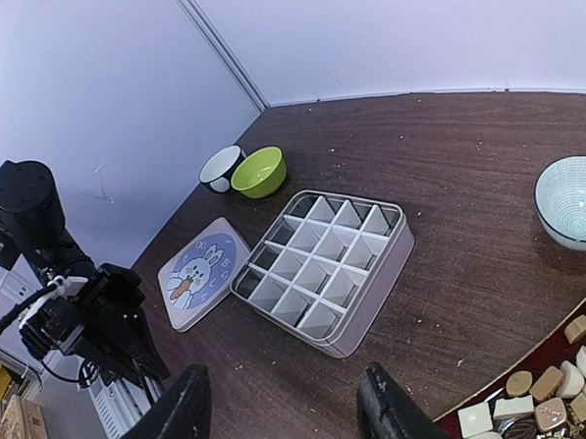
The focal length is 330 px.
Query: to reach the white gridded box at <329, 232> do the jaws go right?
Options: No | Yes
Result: Yes
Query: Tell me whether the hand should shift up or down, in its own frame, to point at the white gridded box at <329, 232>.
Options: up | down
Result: down
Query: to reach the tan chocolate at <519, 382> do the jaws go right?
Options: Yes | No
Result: Yes
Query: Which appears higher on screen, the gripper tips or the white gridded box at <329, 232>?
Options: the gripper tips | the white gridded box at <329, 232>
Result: the white gridded box at <329, 232>
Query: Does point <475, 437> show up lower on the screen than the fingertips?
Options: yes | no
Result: yes
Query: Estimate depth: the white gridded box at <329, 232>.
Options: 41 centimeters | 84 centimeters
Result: 41 centimeters
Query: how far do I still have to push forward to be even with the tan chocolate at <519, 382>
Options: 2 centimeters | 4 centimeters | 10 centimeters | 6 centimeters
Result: 6 centimeters
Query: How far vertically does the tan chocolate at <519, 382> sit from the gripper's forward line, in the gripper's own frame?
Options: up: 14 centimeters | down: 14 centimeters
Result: down: 14 centimeters
